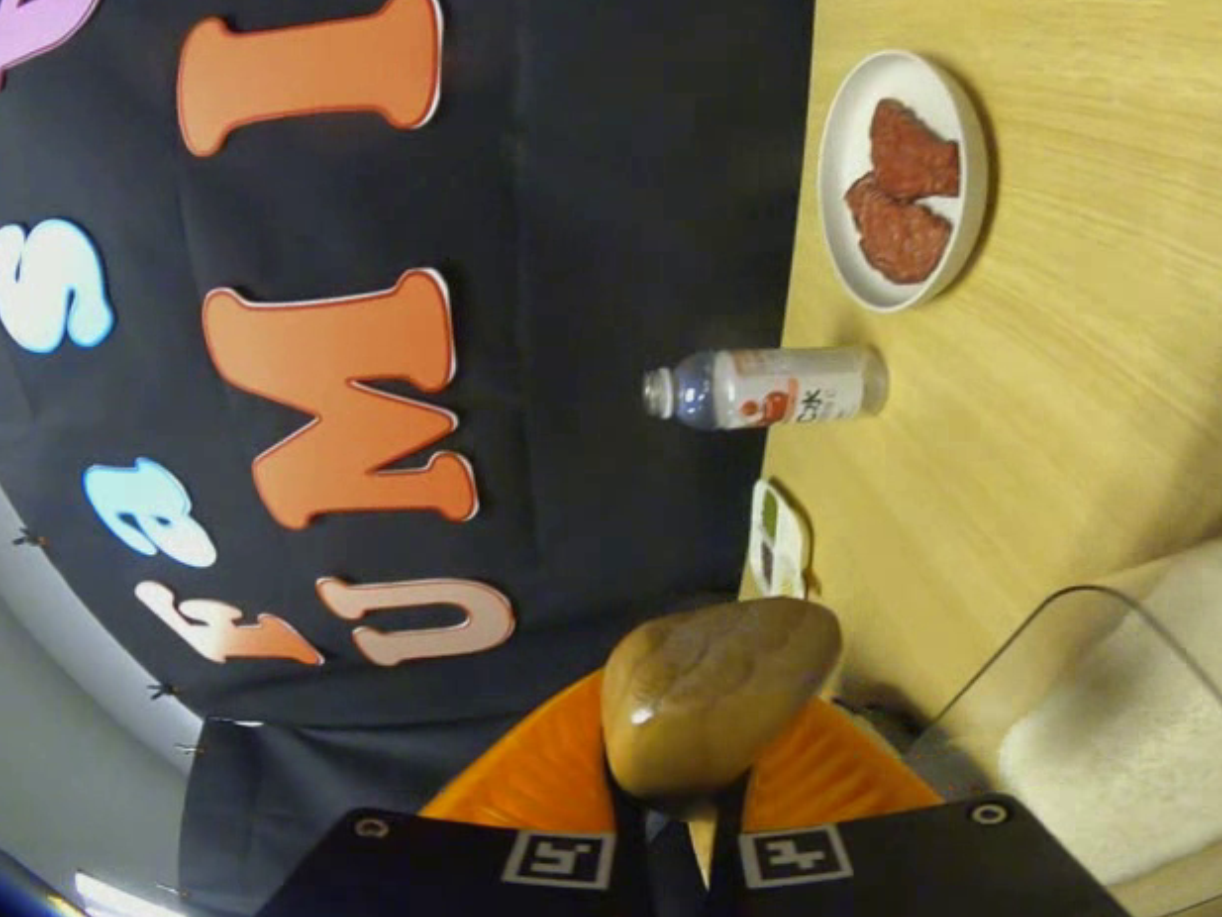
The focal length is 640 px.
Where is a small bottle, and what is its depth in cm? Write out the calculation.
Location: (763, 387)
Opposite edges: (644, 392), (885, 387)
Size in pixels = √((885 - 644)² + (392 - 387)²) = 241 px
Actual size ≈ 20.0 cm
Depth = focal length × actual size / size in pixels = 640 × 20.0 / 241 = 53.1 cm
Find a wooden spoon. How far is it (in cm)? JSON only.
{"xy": [719, 690], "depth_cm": 8.8}
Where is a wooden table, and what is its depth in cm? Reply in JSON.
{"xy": [1141, 46], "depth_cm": 19.7}
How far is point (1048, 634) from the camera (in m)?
0.310
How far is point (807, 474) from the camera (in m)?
0.733
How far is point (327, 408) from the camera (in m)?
0.725
